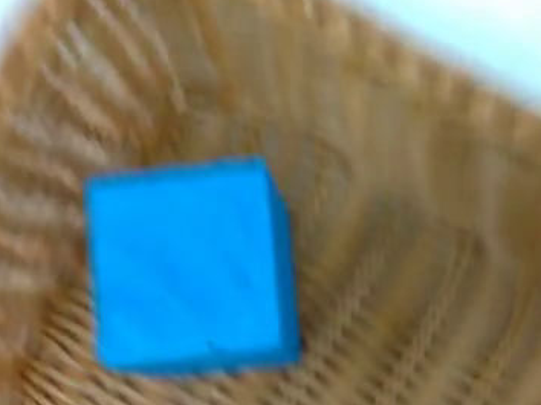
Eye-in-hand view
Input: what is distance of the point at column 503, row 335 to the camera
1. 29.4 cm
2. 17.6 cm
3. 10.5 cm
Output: 1. 29.4 cm
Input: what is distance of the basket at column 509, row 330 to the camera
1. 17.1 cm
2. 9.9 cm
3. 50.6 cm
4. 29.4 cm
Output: 4. 29.4 cm
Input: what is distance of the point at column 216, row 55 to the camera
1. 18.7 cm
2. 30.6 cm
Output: 2. 30.6 cm
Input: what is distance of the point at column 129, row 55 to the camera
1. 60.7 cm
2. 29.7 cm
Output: 2. 29.7 cm
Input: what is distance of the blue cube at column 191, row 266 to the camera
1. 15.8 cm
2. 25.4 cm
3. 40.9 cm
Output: 2. 25.4 cm
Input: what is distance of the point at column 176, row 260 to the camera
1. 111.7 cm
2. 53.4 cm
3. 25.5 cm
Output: 3. 25.5 cm
